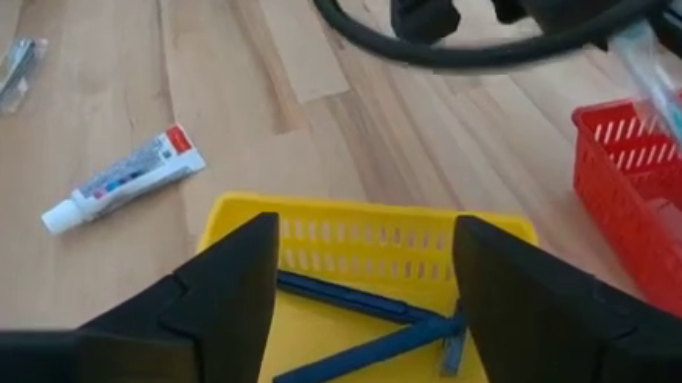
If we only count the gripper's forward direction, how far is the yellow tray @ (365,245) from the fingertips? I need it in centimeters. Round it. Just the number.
13
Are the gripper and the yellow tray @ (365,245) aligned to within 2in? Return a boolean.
False
